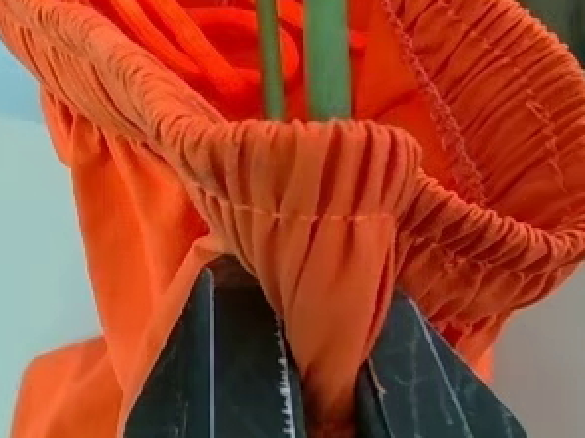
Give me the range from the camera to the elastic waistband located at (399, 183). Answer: 67mm
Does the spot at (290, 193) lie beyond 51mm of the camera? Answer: yes
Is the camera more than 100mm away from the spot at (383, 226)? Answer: no
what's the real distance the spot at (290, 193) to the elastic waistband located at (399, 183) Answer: 9mm
